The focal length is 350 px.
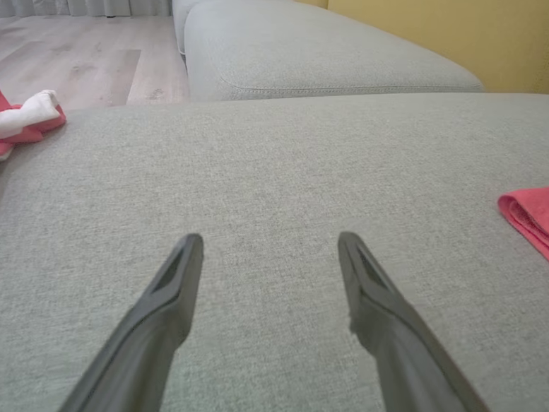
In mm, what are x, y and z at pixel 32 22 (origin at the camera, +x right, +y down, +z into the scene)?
(-1930, -1468, 2688)

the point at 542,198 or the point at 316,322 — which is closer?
the point at 316,322

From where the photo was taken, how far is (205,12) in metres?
1.13

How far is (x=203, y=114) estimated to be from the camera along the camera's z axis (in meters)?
0.34

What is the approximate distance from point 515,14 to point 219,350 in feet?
2.81

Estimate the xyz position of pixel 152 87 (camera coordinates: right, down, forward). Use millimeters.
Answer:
(-544, -533, 1551)

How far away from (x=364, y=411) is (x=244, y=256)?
91 mm

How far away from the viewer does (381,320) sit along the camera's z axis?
78 millimetres

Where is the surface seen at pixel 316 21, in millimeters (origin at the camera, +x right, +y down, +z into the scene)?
(114, -502, 951)

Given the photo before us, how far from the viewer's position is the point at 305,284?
0.562 ft

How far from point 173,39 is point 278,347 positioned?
8.566ft

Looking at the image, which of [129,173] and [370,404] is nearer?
[370,404]

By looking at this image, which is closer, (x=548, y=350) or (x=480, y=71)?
(x=548, y=350)

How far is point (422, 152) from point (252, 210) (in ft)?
0.52

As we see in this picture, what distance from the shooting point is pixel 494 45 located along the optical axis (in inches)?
28.68

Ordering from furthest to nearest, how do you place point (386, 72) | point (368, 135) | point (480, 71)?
point (480, 71) → point (386, 72) → point (368, 135)

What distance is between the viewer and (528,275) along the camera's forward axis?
187 mm

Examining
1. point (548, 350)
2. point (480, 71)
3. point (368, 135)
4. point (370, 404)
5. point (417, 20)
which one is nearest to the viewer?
point (370, 404)

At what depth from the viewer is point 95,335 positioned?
0.14 meters

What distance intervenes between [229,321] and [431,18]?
1015mm

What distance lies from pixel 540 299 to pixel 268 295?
5.54 inches

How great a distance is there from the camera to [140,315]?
73mm

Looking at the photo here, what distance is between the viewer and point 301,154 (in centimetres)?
27.3
